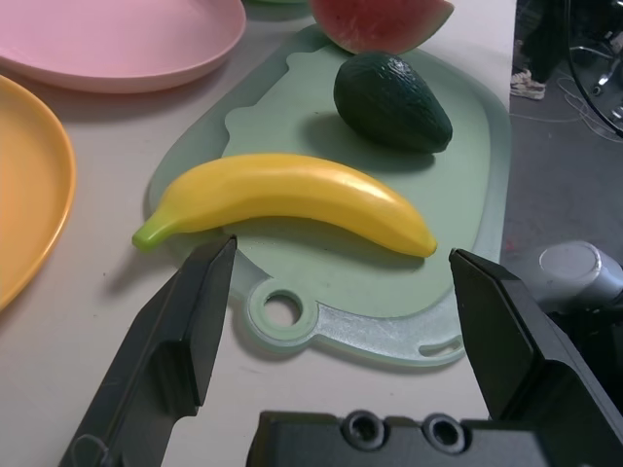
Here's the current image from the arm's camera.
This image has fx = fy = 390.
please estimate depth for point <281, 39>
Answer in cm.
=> The camera is 34.8 cm from point <281, 39>.
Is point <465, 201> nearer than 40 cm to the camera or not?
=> Yes.
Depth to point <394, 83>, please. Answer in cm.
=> Depth: 24.5 cm.
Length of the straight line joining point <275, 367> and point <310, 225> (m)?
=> I get 0.084 m.
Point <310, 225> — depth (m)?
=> 0.227 m.
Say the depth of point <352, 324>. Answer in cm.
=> I'd say 20.0 cm.
